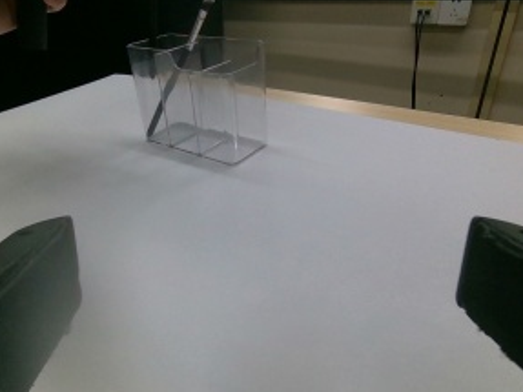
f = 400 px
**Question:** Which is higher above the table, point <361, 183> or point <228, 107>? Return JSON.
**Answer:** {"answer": "point <228, 107>"}

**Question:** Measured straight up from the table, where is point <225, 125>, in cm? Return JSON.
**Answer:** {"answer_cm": 4.0}

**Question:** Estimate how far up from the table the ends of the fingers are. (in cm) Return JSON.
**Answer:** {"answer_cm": 10.3}

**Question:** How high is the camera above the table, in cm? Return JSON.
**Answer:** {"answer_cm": 17.0}

